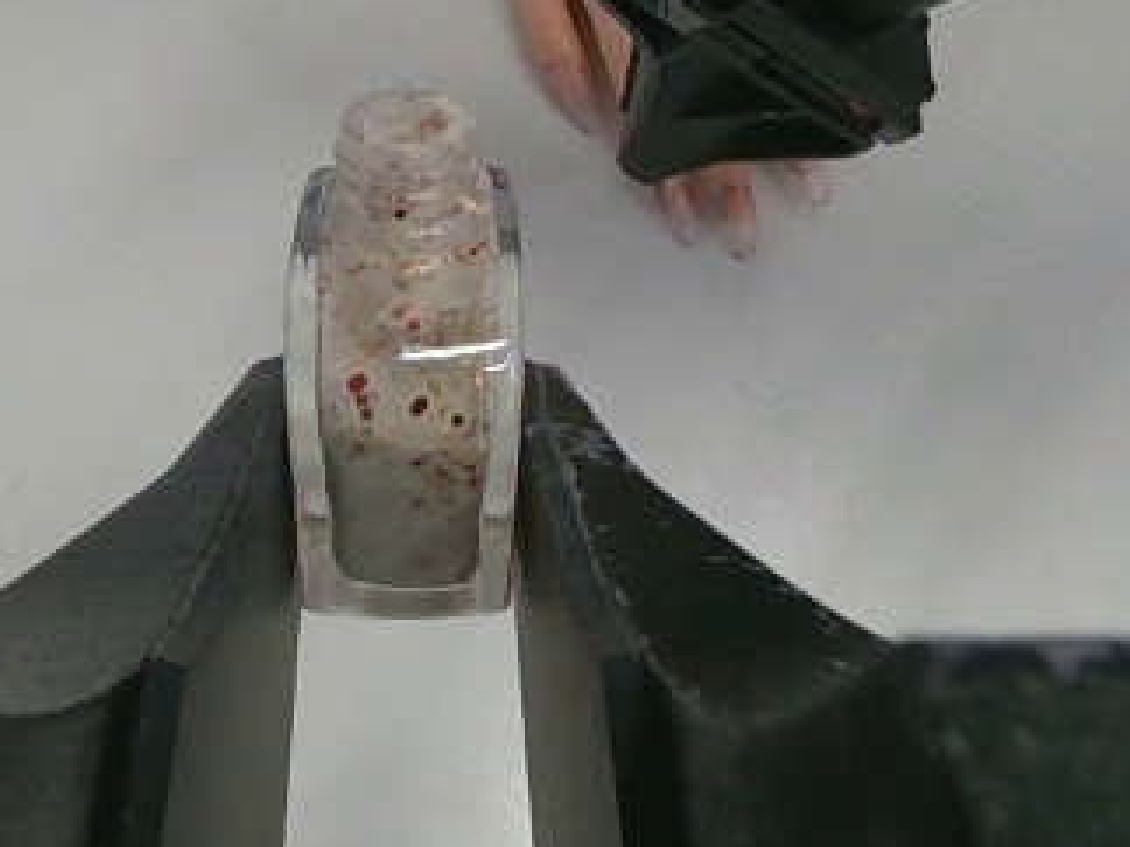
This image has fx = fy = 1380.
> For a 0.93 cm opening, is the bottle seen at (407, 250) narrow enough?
no
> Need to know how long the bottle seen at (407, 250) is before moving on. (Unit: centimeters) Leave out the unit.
4.8
